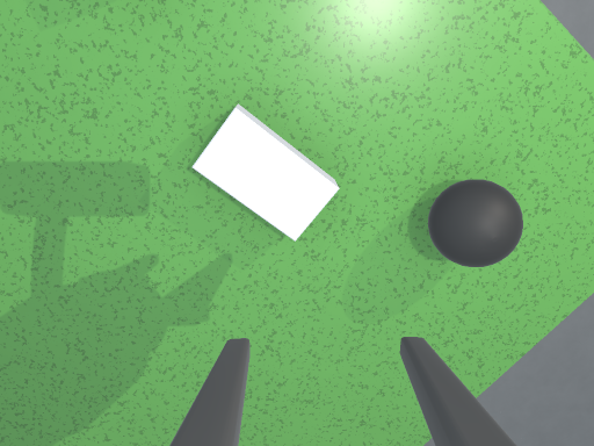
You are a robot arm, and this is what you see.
What's the depth to the block at (266, 173)? Round it. Spell it out.

Thirty-one centimetres

Is it the surface at (529, 274) or the ball at (476, 223) that's closer to the camera?

The ball at (476, 223)

Measure how far the surface at (531, 41) and the block at (266, 173) are from each other. Round it. Spell it out.

Twenty-two centimetres

Which of the surface at (65, 353) and the surface at (531, 41) is at the greater distance from the camera?

The surface at (65, 353)

What's the depth of the surface at (1, 121) in this frame? Round it. Spell it out.

Thirty-two centimetres

